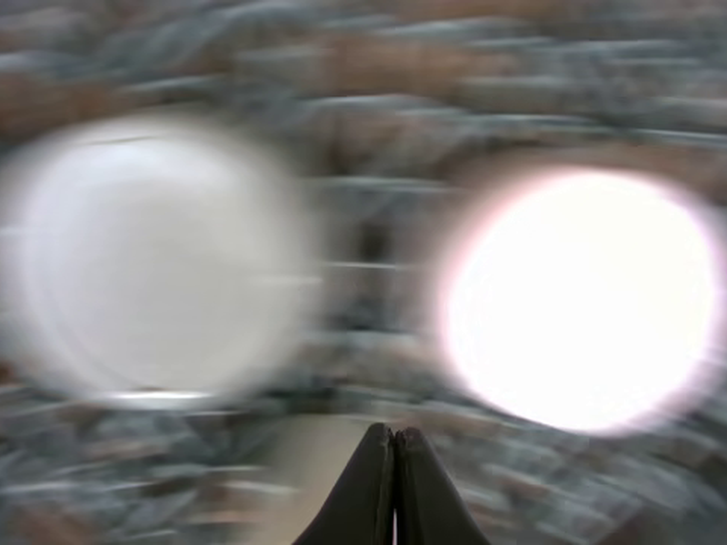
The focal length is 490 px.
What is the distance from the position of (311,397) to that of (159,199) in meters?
0.12

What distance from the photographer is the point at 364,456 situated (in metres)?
0.08

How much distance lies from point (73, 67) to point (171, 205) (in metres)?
0.07

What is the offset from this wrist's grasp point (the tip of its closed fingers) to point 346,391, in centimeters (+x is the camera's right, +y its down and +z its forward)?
(-1.4, 2.8, 16.4)

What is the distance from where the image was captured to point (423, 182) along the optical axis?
24.5 centimetres

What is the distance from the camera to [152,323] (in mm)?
248

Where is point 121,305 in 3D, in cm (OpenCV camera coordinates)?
(-11.7, 1.6, 24.6)

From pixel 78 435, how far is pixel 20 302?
0.07 metres

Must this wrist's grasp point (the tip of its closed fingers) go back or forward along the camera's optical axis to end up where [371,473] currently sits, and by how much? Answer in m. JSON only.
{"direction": "back", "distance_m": 0.023}

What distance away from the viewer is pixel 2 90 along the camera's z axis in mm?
231

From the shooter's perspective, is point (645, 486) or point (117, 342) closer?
point (117, 342)

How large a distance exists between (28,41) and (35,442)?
0.19 m

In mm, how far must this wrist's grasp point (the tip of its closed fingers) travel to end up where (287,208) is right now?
168

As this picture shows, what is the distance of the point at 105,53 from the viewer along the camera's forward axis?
0.756ft

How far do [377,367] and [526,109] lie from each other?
15.2 centimetres

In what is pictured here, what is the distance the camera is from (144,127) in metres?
0.24

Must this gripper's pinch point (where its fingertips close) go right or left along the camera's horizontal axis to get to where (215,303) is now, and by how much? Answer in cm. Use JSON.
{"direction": "left", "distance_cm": 7.8}

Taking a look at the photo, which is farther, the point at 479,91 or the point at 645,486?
the point at 645,486

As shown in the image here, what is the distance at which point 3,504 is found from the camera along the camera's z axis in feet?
0.84

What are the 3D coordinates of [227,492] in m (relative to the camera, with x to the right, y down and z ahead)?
(-0.070, 0.115, 0.260)

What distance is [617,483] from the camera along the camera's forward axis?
27.1 centimetres

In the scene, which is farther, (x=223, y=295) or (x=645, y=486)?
(x=645, y=486)

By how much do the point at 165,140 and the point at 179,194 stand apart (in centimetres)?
2.6

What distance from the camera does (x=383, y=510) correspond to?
6.3 cm

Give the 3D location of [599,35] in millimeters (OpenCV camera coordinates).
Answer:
(118, -119, 238)
